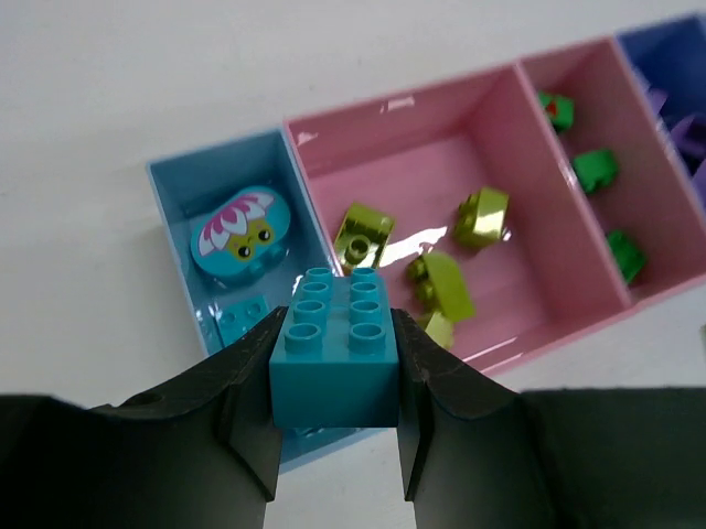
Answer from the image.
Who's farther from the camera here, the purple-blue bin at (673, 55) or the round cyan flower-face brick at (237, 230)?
The purple-blue bin.
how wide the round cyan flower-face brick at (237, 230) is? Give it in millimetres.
42 millimetres.
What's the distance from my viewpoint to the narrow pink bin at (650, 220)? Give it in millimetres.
291 millimetres.
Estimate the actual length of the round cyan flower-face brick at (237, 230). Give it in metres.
0.062 metres.
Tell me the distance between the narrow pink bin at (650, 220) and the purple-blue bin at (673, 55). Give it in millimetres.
128 millimetres.
